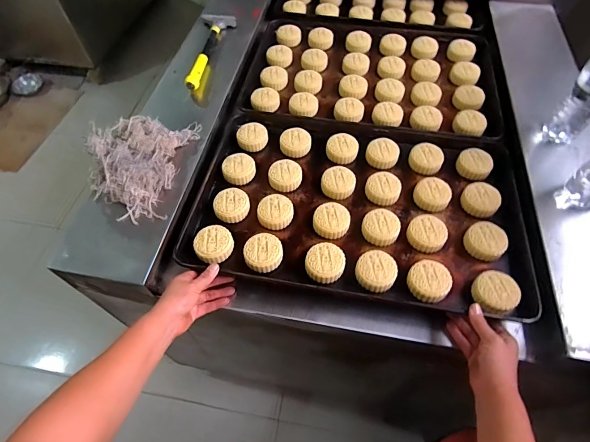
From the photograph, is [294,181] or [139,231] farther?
[294,181]

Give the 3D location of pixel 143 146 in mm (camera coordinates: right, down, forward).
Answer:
(-291, -144, 686)

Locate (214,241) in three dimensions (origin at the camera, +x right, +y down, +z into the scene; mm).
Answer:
(-139, 36, 618)

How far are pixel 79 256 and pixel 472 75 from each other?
0.937m

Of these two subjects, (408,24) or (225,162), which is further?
(408,24)

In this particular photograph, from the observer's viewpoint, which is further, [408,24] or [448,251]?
[408,24]

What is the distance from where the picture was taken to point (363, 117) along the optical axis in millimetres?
839

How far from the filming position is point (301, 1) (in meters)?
1.080

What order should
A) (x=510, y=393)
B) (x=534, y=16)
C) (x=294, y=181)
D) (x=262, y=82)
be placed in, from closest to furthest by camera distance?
(x=510, y=393), (x=294, y=181), (x=262, y=82), (x=534, y=16)

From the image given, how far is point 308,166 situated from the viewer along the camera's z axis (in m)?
0.755

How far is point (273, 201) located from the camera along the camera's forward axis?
66.9 cm

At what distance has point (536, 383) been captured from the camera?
80.9 centimetres

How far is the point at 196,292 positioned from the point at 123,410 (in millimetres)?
182

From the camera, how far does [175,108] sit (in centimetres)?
89.9

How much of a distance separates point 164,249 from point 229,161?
0.221m

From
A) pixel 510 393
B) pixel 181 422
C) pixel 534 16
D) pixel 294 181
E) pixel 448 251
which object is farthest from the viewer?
pixel 181 422

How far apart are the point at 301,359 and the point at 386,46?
1058mm

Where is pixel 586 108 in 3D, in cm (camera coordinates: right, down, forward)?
(53.6, -20.8, 65.8)

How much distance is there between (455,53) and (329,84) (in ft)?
1.157

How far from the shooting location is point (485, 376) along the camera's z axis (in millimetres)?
481

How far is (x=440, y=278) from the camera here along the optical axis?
57.9 cm

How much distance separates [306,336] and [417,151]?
2.727ft

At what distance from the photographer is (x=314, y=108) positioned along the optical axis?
84.4 cm
